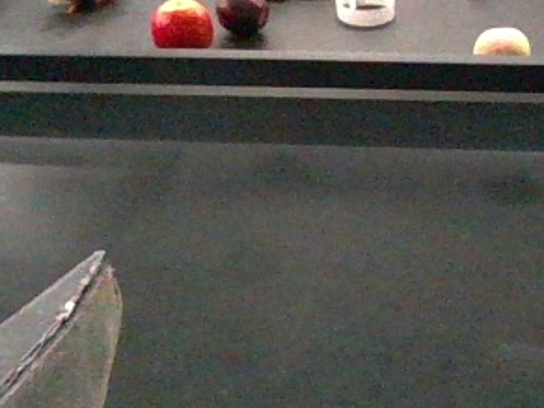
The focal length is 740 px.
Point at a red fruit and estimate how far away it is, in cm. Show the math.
Pixel: (181, 21)
Edge pixels: (151, 22), (211, 22)
Size in the image = 211 - 151 = 60 px
True size ≈ 8.8 cm
Distance = focal length · true size / size in the image = 740 · 8.8 / 60 = 108.5 cm
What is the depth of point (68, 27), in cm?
122.3
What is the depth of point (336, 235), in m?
0.777
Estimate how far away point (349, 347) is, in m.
0.651
